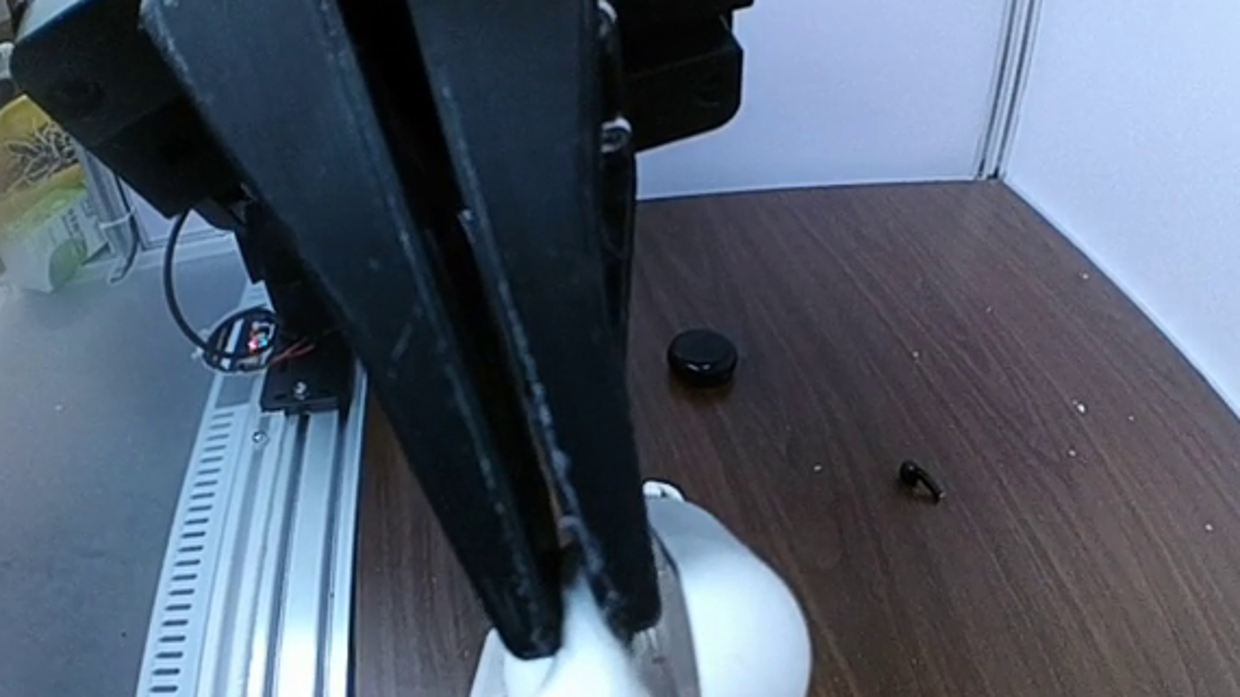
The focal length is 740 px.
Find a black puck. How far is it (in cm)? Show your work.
Pixel: (702, 355)
Edge pixels: (667, 358), (737, 358)
Span in pixels = 737 - 667 = 70 px
Physical span ≈ 4.9 cm
Depth = focal length · physical span / span in pixels = 740 · 4.9 / 70 = 51.8 cm
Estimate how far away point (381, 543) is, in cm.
42.2
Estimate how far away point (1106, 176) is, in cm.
58.7
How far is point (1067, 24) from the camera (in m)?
0.588
